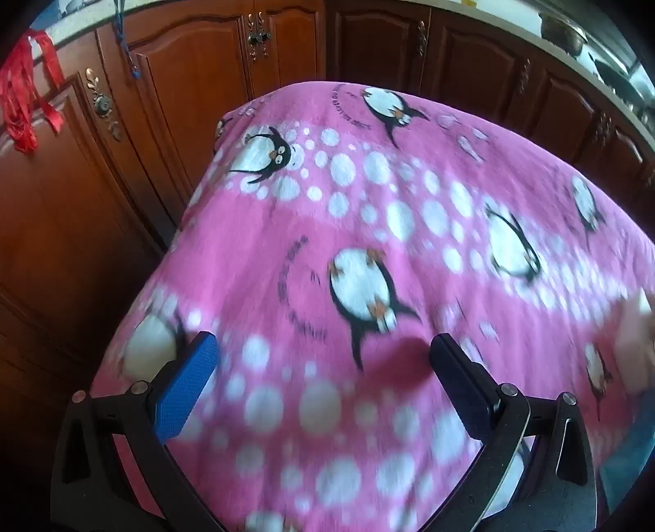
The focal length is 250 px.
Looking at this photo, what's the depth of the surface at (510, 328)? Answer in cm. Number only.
9.3
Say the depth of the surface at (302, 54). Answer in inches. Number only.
24.6
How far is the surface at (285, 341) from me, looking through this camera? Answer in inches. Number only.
3.8
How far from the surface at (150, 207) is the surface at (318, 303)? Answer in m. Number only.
0.523
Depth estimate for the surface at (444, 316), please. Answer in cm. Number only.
9.9
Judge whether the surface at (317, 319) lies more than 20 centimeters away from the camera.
No
